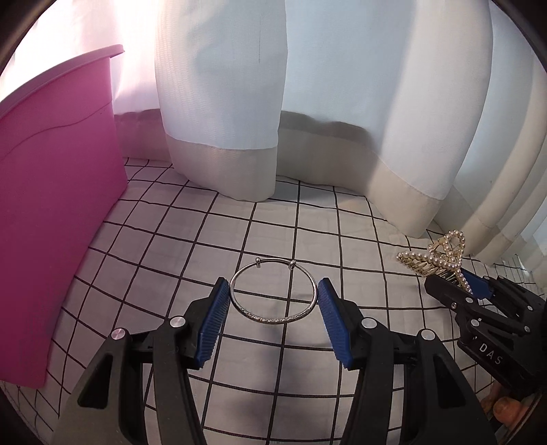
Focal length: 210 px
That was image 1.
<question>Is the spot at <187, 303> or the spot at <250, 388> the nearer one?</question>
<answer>spot at <250, 388></answer>
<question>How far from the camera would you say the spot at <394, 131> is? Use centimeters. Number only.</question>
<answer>16.9</answer>
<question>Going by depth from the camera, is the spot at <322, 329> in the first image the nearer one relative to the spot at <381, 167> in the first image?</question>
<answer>yes</answer>
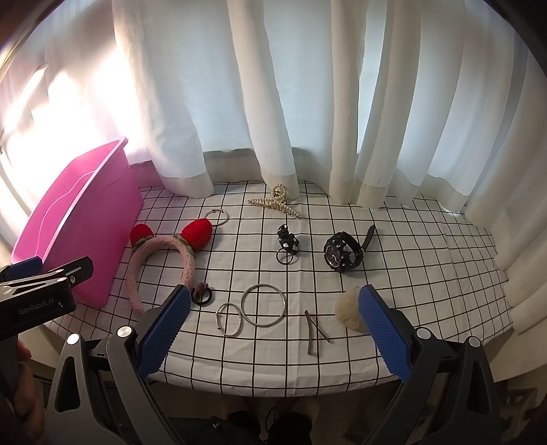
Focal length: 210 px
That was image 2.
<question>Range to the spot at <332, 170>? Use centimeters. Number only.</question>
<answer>39.3</answer>
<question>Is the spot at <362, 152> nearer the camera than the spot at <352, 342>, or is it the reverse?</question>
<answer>spot at <352, 342></answer>
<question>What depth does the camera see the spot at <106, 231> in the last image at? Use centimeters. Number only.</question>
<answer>31.7</answer>
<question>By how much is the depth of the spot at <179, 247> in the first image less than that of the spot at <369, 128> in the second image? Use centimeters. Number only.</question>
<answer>12.4</answer>
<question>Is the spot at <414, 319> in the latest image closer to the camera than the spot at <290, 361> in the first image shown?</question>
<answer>no</answer>
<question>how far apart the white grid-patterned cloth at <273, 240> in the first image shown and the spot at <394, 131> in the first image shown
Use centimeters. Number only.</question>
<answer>16.7</answer>
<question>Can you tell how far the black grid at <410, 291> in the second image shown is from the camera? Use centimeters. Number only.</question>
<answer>32.0</answer>
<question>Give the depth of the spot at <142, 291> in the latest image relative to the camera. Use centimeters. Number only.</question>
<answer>33.1</answer>
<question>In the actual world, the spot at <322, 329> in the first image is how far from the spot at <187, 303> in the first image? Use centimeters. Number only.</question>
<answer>11.1</answer>
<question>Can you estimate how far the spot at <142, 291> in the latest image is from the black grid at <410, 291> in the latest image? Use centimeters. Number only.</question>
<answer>50.0</answer>
